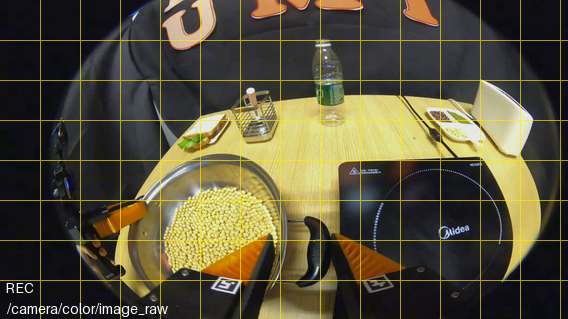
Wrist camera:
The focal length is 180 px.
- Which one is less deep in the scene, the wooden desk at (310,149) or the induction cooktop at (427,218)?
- the induction cooktop
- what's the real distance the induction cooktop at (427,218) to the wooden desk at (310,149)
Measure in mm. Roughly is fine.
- 258 mm
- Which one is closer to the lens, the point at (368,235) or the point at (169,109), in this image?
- the point at (368,235)
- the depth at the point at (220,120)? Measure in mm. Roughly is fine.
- 500 mm
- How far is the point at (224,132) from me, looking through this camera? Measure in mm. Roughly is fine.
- 509 mm
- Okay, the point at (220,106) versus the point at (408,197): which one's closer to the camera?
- the point at (408,197)
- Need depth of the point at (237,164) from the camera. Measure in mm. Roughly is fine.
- 238 mm
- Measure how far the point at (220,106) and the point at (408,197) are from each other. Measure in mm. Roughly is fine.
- 750 mm
